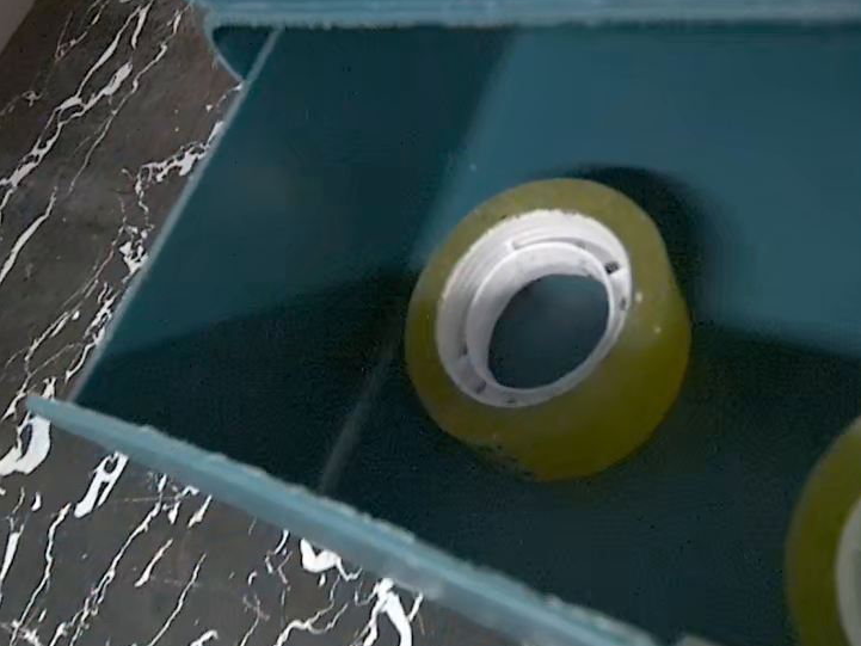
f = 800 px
I need the width of the roll at column 480, row 407. No need to be exact. Tell me briefly.
Answer: Roughly 6 cm.
Find the distance between the roll at column 480, row 407 and the camera. No need to be exact. Tell me briefly.
Answer: Approximately 16 cm.
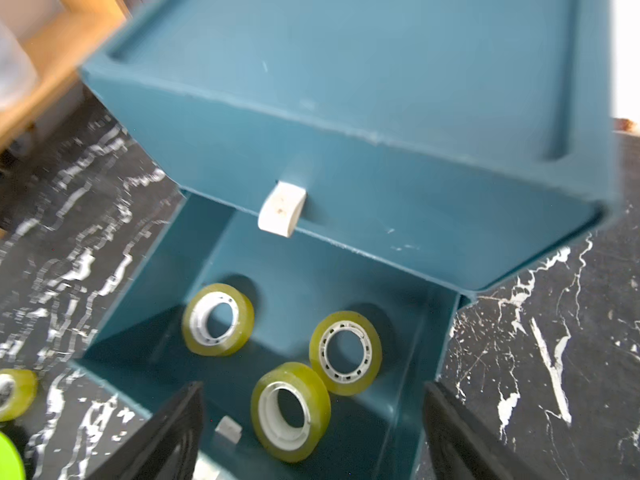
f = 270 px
I need the width of the yellow-green tape roll at column 289, row 442. No need to be exact. Tell me briefly.
Answer: Roughly 5 cm.
Find the distance between the yellow-green tape roll at column 289, row 442 and the camera. No need to be exact. Tell me briefly.
Answer: Approximately 16 cm.
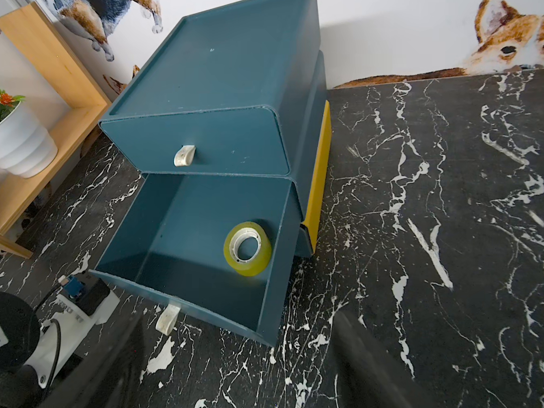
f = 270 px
Find the distance between the drawer at column 162, row 258 and the camera. No need to be exact. Tell me briefly.
Answer: Approximately 33 cm.
